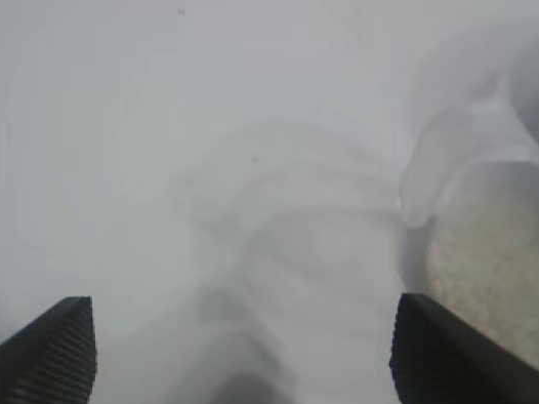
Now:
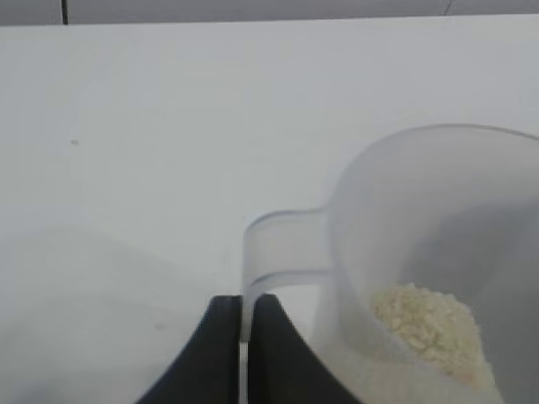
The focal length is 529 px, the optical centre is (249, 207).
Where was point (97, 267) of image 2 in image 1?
[191, 110]
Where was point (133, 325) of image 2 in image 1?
[222, 157]
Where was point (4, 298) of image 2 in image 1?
[112, 129]
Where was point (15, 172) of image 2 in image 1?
[120, 32]
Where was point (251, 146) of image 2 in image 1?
[340, 16]
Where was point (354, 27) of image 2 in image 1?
out of view
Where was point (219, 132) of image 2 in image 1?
[309, 3]
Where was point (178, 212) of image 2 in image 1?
[266, 70]
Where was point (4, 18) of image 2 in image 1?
out of view
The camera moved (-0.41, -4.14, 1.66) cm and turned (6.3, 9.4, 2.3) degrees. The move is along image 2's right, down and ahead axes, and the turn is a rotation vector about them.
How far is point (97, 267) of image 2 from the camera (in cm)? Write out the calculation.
Same point in image 1: (191, 110)
Lens distortion: small
With the camera's turn undone = (191, 110) rotated by (-6.3, -9.4, -2.3) degrees = (99, 171)
Disparity in y = 171 - 267 = -96 px
Pixels from centre = 171 - 207 = -36 px
Depth = (focal length * move down - pixels from centre * move ahead) / disparity = (529 * (-4.14) - (-36) * 1.66) / (-96) = (-2190.06 - (-59.76)) / (-96) = -2130.3 / (-96) = 22.2 cm
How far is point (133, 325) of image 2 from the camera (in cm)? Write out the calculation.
Same point in image 1: (222, 157)
Lens distortion: small
With the camera's turn undone = (222, 157) rotated by (-6.3, -9.4, -2.3) degrees = (133, 218)
Disparity in y = 218 - 325 = -107 px
Pixels from centre = 218 - 207 = 11 px
Depth = (focal length * move down - pixels from centre * move ahead) / disparity = (529 * (-4.14) - 11 * 1.66) / (-107) = (-2190.06 - 18.26) / (-107) = -2208.32 / (-107) = 20.6 cm
